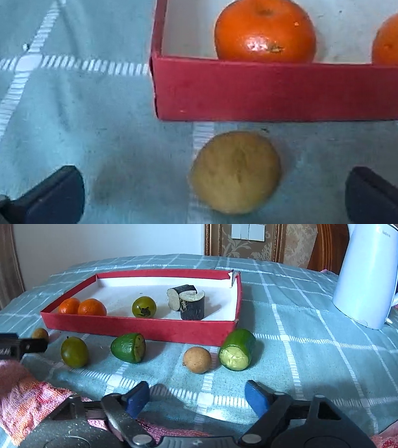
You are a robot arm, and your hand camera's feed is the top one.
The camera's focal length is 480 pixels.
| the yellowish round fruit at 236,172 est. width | 3 centimeters |
